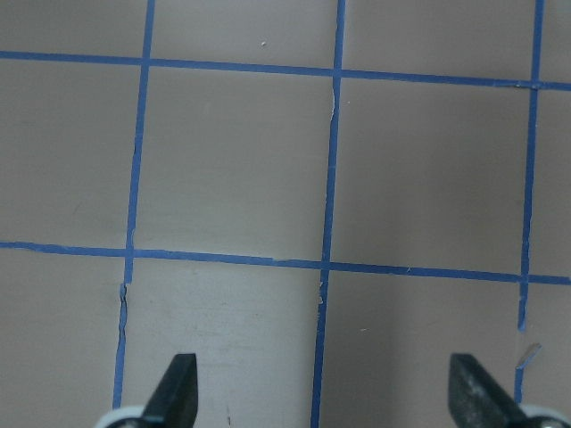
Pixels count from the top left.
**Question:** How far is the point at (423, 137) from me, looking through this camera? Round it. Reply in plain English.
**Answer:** Around 20 inches.

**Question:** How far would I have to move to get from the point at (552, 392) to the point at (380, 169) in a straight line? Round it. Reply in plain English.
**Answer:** Best guess: 13 inches.

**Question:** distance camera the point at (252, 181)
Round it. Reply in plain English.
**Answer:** Roughly 20 inches from the viewpoint.

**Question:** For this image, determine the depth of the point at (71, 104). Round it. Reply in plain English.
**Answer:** It's 20 inches away.

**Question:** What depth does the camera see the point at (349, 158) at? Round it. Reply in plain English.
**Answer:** Close to 20 inches.

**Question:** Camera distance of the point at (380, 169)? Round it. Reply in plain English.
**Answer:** The point at (380, 169) sits about 20 inches away.

